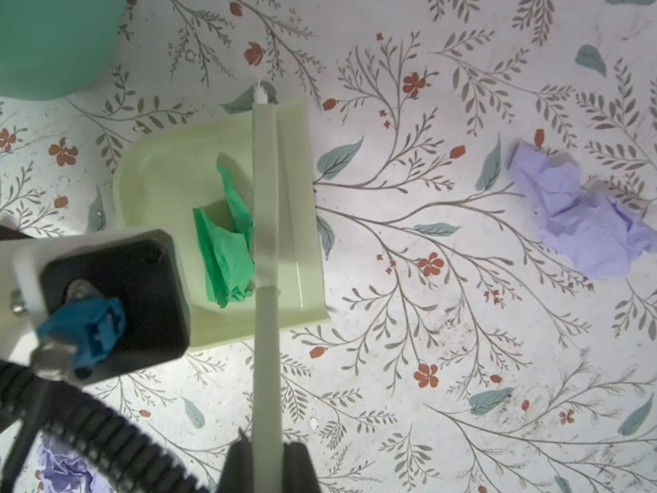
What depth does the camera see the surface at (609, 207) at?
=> around 25.2cm
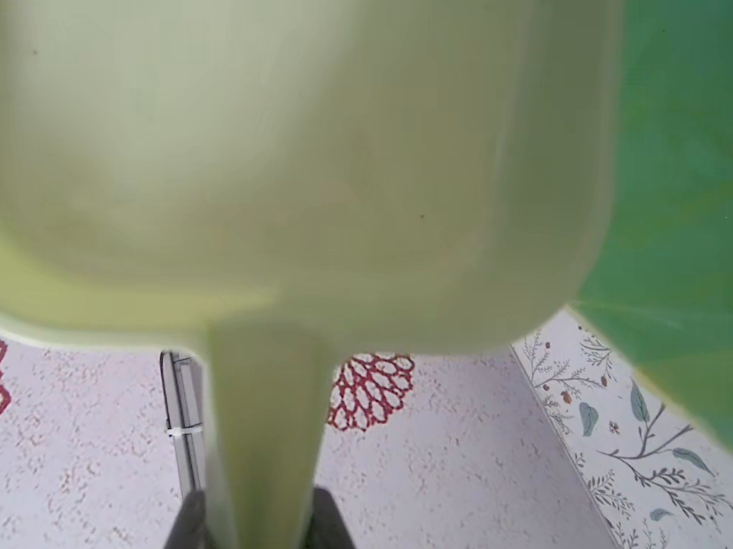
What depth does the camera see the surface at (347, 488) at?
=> around 53.8cm
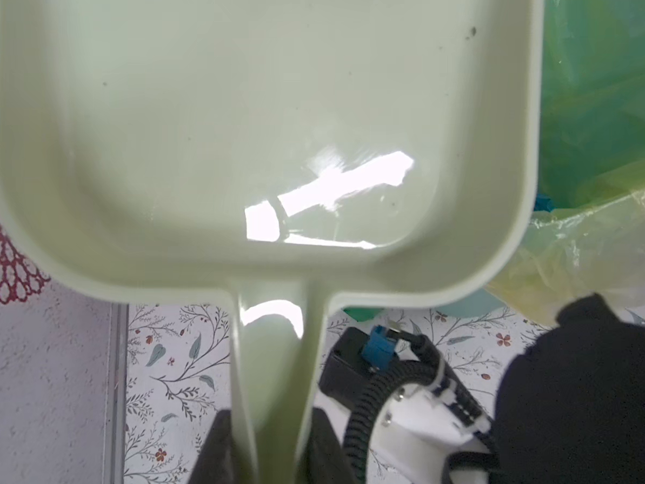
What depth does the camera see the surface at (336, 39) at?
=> around 10.0cm
